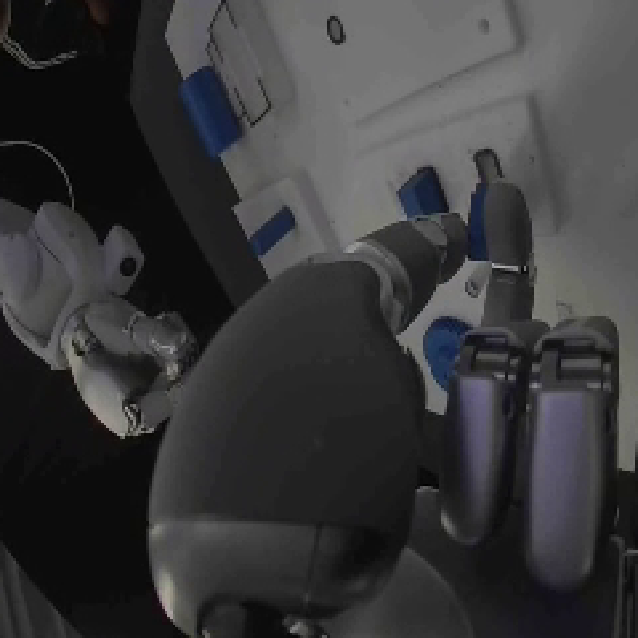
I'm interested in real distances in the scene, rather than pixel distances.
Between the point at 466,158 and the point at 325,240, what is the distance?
15.2cm

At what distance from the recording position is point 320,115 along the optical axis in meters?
0.223

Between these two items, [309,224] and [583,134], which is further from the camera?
[309,224]

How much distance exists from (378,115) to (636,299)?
15.2 cm

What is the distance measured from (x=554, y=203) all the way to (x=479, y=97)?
0.162 ft

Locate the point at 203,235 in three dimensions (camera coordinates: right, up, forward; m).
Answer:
(-0.203, 0.111, 0.626)

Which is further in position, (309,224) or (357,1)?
(309,224)

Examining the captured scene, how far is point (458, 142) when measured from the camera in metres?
0.145

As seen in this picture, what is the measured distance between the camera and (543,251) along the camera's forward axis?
148 mm

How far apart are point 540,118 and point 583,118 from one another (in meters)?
0.018

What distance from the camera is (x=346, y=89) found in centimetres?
18.1

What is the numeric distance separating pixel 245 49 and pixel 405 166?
0.417 ft

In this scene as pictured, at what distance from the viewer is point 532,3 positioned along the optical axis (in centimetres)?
9.4

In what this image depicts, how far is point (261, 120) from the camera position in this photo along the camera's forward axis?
0.282 m

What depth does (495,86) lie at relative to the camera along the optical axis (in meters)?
0.124

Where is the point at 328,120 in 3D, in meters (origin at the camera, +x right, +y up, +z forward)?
(0.002, 0.100, 0.220)

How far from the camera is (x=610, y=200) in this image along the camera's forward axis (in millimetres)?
108

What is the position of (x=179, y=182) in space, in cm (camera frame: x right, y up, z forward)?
(-23.7, 17.2, 58.2)

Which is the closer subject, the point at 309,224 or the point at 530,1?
the point at 530,1

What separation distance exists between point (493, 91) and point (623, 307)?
10.0 centimetres

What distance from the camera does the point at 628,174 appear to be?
9.7cm

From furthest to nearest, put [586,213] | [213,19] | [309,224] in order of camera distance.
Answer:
1. [309,224]
2. [213,19]
3. [586,213]

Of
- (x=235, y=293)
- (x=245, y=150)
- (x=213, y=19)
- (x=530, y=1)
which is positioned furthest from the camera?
(x=235, y=293)
